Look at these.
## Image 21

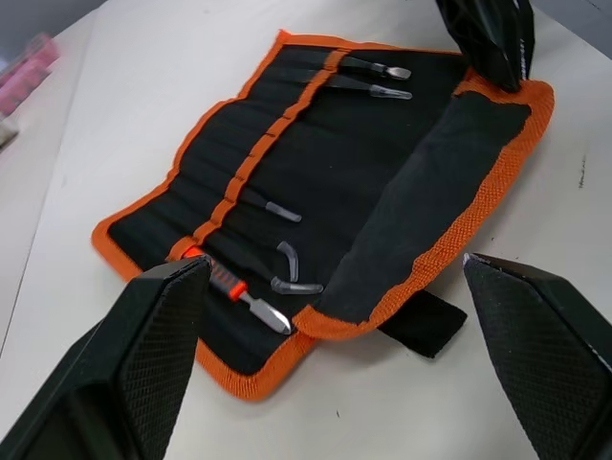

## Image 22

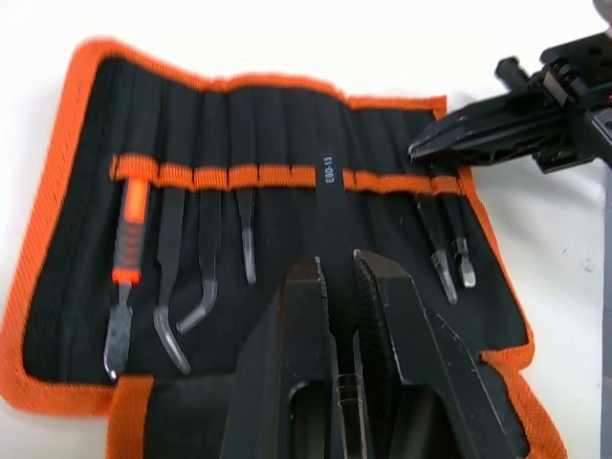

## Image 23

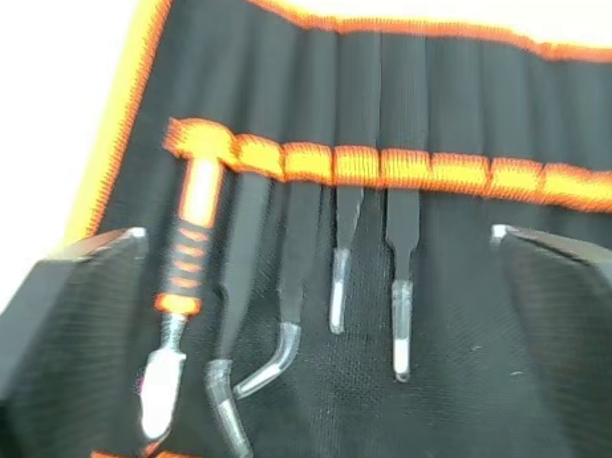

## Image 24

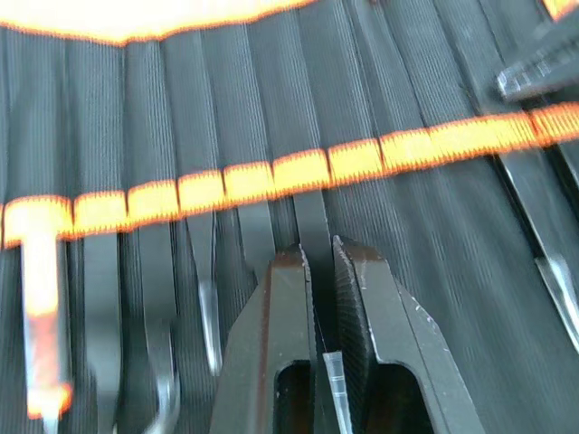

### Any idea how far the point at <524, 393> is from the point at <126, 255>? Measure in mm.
109 mm

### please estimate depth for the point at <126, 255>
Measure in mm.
100 mm

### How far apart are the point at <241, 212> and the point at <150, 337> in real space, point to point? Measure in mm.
41 mm

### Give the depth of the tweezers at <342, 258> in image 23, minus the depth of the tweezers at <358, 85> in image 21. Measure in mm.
-67 mm

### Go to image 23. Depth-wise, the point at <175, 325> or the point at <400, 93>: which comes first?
the point at <175, 325>

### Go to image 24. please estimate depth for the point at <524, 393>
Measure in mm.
87 mm

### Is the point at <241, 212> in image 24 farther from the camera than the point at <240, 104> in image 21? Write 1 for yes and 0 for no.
0

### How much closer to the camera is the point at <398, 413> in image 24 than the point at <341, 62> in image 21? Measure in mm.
180 mm

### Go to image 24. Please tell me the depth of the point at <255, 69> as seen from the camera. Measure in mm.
115 mm

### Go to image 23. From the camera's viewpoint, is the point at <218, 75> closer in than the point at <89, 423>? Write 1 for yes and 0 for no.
0

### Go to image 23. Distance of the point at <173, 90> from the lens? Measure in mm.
173 mm

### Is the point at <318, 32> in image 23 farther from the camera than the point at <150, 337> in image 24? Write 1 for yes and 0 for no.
1

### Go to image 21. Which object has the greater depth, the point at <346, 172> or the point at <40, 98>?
the point at <40, 98>

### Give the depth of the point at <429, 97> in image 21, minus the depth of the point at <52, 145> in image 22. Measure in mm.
47 mm

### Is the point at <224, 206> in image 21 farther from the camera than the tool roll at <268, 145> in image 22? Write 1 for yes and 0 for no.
1

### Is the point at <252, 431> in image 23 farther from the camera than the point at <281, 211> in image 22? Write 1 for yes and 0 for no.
0

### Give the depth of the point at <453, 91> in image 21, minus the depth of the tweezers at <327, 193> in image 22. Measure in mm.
82 mm

